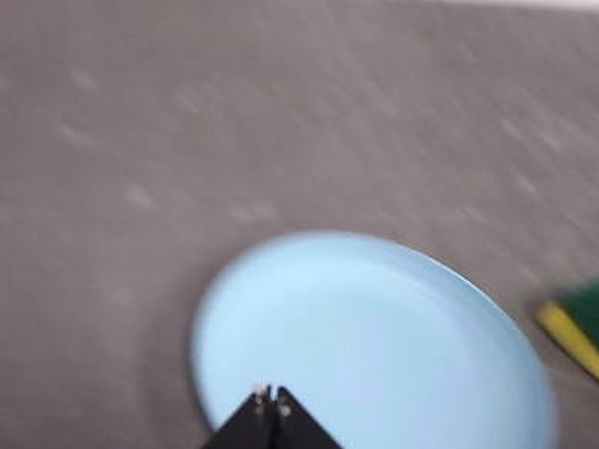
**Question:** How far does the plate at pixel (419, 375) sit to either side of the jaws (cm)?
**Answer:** right by 8.7

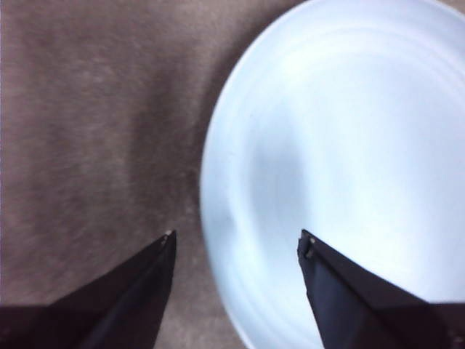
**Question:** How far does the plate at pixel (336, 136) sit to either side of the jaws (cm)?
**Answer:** right by 5.3

